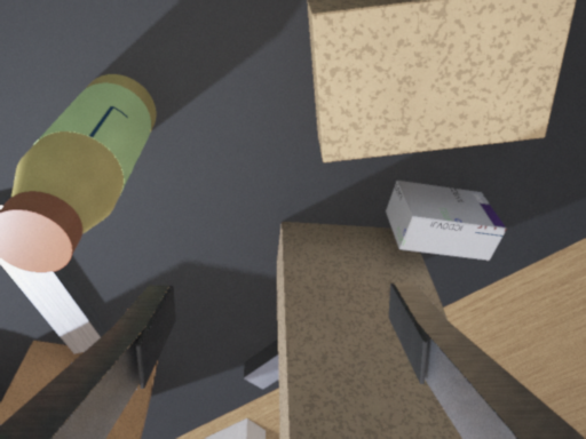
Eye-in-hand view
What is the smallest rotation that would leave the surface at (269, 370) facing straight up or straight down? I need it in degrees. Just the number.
0
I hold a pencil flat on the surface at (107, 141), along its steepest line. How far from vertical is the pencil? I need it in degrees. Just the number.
0
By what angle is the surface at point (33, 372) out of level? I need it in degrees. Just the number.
90
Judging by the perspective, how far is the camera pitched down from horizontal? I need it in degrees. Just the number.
54
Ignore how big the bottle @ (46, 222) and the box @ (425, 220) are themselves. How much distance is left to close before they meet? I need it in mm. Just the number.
161
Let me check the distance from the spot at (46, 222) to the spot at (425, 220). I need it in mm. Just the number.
204
